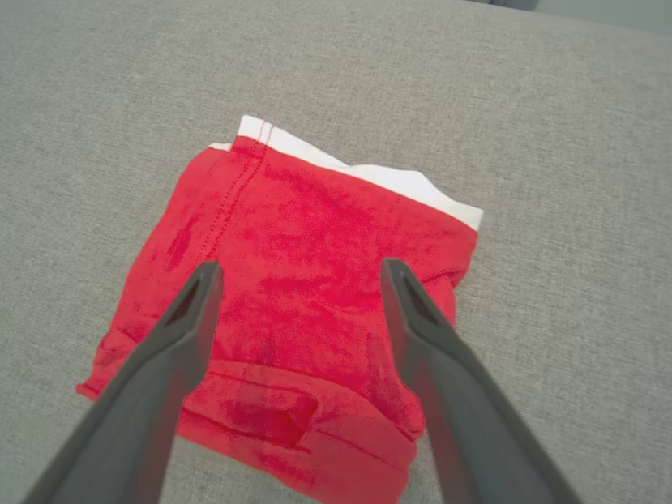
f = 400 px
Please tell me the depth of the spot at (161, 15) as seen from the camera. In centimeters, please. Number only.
31.1
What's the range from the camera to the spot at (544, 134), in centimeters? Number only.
26.4
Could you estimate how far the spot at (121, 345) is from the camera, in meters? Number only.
0.177
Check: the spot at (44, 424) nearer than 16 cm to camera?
no
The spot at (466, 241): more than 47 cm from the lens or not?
no
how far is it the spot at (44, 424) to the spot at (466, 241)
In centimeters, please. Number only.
25.3
